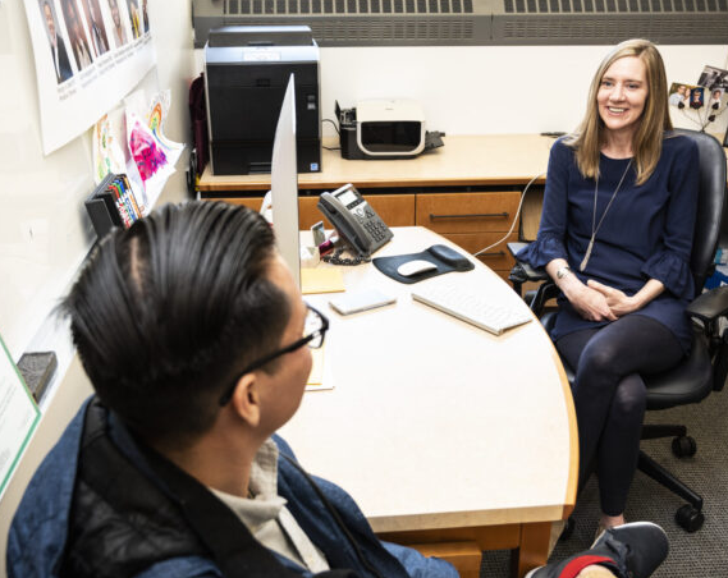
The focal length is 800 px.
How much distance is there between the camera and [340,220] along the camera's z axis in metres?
2.19

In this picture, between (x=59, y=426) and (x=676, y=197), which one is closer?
(x=59, y=426)

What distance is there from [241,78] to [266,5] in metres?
0.66

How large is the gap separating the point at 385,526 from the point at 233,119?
210cm

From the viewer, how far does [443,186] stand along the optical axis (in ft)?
9.93

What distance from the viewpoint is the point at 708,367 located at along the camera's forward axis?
7.10ft

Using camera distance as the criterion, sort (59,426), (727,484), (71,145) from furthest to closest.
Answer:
(727,484), (71,145), (59,426)

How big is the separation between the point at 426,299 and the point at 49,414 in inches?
37.1

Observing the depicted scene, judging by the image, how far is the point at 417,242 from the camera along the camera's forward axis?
2.33 m

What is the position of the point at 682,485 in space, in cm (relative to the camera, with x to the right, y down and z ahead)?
(92, 57, 230)

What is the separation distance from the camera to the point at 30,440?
3.61 feet

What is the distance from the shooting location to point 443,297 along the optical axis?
1898mm

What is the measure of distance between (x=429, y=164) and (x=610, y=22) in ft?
3.57

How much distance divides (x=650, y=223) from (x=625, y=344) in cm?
44

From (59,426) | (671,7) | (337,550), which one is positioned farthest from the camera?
(671,7)

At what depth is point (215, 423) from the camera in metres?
0.81

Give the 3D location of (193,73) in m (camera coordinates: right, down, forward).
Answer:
(-0.72, -0.91, 3.39)

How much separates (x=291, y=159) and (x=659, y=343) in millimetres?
1159

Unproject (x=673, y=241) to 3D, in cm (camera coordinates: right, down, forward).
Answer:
(88, -14, 229)

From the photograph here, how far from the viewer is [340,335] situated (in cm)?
175

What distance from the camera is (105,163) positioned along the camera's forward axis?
1.76 meters

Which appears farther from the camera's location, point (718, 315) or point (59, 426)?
point (718, 315)
